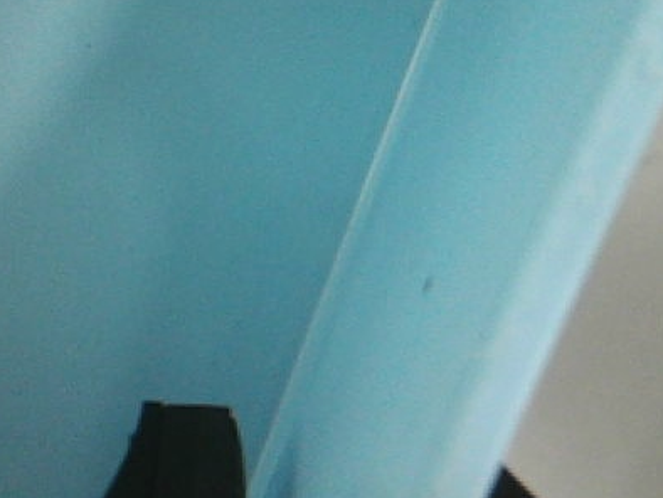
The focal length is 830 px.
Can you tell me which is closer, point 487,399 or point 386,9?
point 487,399

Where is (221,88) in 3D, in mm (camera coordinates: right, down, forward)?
(-23, -34, 174)

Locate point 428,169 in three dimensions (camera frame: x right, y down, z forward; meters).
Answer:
(0.016, -0.014, 0.142)

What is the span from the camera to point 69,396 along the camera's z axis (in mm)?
171

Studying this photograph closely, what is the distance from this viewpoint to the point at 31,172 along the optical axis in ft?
0.55

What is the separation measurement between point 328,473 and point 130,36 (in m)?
0.10

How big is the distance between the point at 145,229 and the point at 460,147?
76 mm

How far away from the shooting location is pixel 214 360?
174mm

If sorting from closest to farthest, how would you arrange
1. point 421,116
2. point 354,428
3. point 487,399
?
point 487,399
point 354,428
point 421,116

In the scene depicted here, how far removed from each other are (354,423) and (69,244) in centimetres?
8.2

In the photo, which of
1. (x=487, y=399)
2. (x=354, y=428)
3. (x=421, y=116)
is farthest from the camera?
(x=421, y=116)

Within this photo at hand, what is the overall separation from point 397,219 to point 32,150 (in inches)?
3.04

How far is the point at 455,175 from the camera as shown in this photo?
12.2cm

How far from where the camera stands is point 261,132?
176 millimetres

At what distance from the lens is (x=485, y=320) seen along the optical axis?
7.8 centimetres

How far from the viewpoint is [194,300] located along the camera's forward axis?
0.572 ft

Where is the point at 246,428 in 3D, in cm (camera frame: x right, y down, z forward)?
(-1.8, 3.8, 17.8)

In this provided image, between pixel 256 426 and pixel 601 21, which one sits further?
pixel 256 426

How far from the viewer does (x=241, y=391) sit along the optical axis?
0.18 m

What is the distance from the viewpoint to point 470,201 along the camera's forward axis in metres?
0.11

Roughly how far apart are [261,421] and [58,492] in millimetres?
44

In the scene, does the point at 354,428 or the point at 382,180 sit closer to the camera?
the point at 354,428
